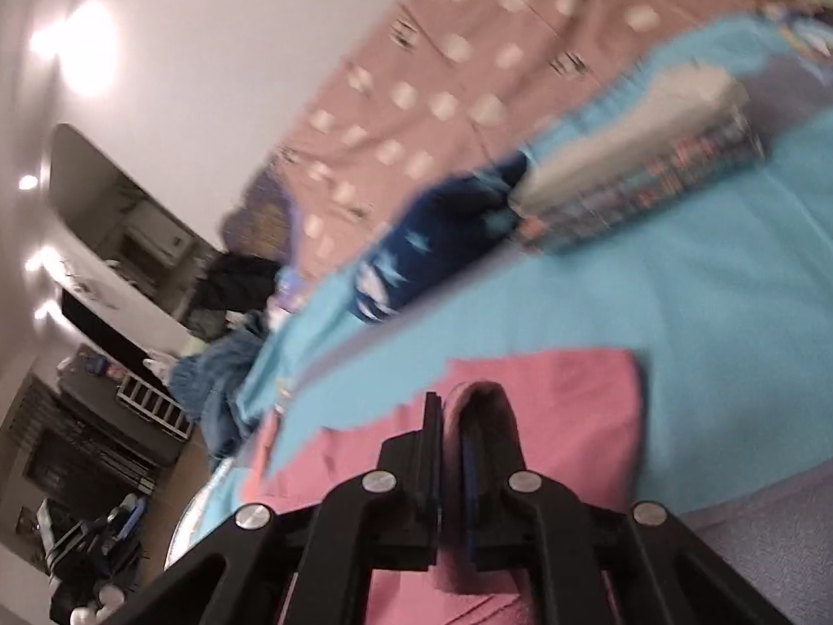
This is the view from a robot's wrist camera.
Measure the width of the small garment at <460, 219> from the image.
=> About 9.6 cm
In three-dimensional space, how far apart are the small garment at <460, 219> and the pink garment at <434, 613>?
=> About 38.1 cm
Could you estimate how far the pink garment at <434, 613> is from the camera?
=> About 19.1 cm
